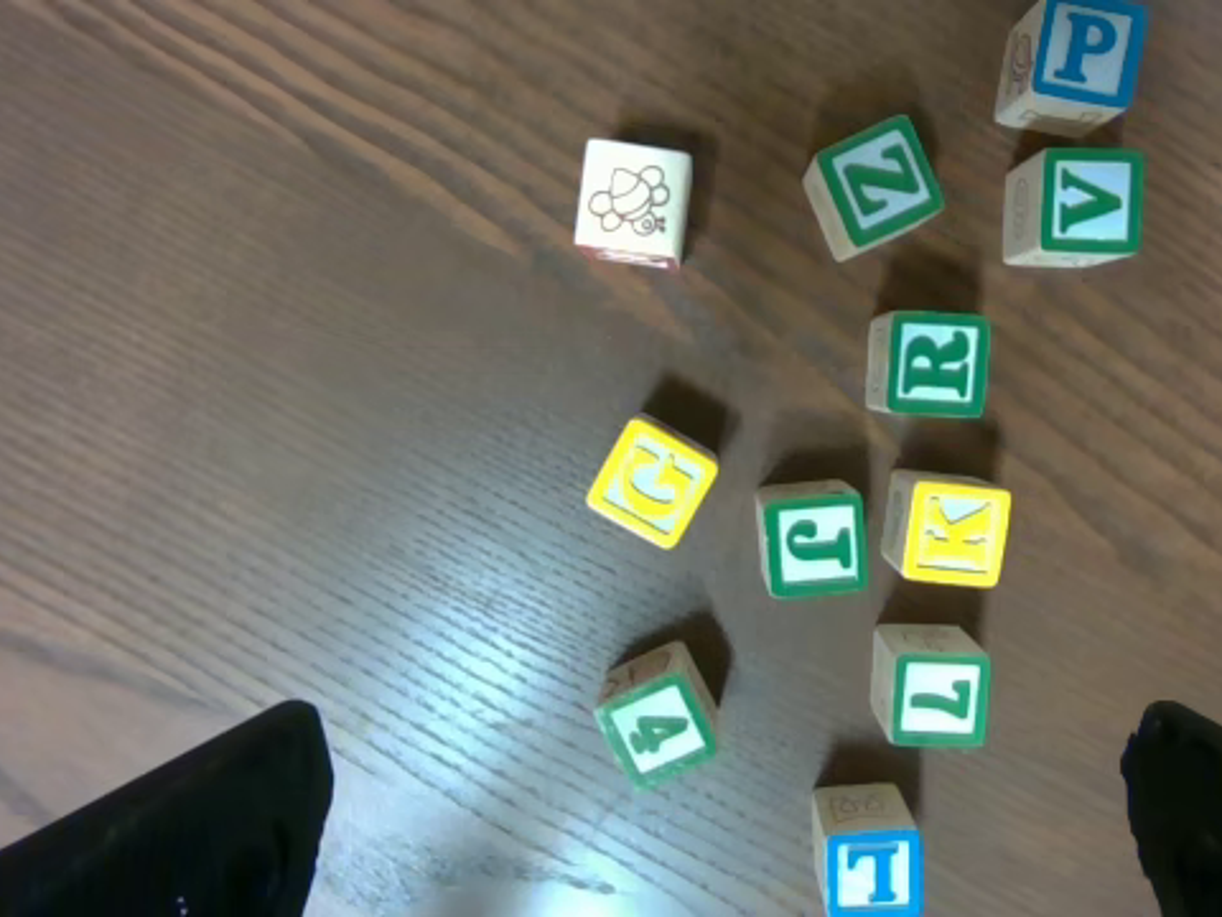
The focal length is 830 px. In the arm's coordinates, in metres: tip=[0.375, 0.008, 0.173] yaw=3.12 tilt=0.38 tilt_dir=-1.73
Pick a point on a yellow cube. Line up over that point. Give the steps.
Yellow cube: at (655, 480)
Spot straight below the gripper: (688, 531)
Error right in the picture ~ -0.009 m
Error up in the picture ~ 0.016 m
Picture right, in the arm's axes = (cos(yaw), sin(yaw)) = (cos(3.12), sin(3.12)) = (-1.000, 0.022)
Picture up, in the arm's axes = (-sin(yaw), cos(yaw)) = (-0.022, -1.000)
Move = error right * picture right + error up * picture up = -0.009 * (-1.000, 0.022) + 0.016 * (-0.022, -1.000) = (0.009, -0.016) m
New position = tip + move = (0.375, 0.008) + (0.009, -0.016) = (0.384, -0.008) m
Distance to move = sqrt(0.009**2 + (-0.016)**2) = 0.018 m
Already lined up (within 0.02 m)? 0.018 < 0.02, so yes
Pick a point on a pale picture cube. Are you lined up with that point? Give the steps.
Pale picture cube: at (640, 177)
Spot straight below the gripper: (688, 531)
Error right in the picture ~ -0.014 m
Error up in the picture ~ 0.103 m
Picture right, in the arm's axes = (cos(yaw), sin(yaw)) = (cos(3.12), sin(3.12)) = (-1.000, 0.022)
Picture up, in the arm's axes = (-sin(yaw), cos(yaw)) = (-0.022, -1.000)
Move = error right * picture right + error up * picture up = -0.014 * (-1.000, 0.022) + 0.103 * (-0.022, -1.000) = (0.012, -0.103) m
New position = tip + move = (0.375, 0.008) + (0.012, -0.103) = (0.387, -0.095) m
Distance to move = sqrt(0.012**2 + (-0.103)**2) = 0.104 m
Lined up (within 0.02 m)? 0.104 >= 0.02, so no
